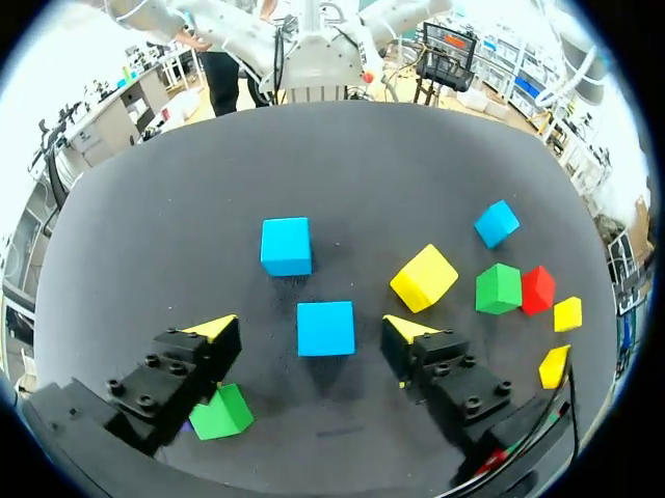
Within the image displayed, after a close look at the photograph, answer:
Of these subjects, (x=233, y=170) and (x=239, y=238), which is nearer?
(x=239, y=238)

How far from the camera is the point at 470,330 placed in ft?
0.425

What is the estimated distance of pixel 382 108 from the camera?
0.889ft

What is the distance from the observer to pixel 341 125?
246 millimetres

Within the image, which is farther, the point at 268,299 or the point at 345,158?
the point at 345,158

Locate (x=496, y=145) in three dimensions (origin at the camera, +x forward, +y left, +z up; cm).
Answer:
(24.3, -28.9, 15.7)

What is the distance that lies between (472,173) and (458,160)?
2.5 centimetres

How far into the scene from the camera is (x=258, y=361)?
12.8 centimetres

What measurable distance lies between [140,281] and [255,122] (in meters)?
0.238

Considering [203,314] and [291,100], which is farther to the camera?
[291,100]

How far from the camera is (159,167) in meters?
0.228

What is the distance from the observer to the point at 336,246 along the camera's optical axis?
167mm

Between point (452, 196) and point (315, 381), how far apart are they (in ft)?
0.675

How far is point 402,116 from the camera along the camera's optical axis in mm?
260

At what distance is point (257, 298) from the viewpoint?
0.489 feet

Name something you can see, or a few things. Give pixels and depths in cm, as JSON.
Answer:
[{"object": "blue cube", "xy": [324, 328], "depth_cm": 11.3}]

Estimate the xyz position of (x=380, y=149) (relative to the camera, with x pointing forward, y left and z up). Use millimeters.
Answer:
(221, -69, 102)

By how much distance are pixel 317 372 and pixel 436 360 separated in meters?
0.086
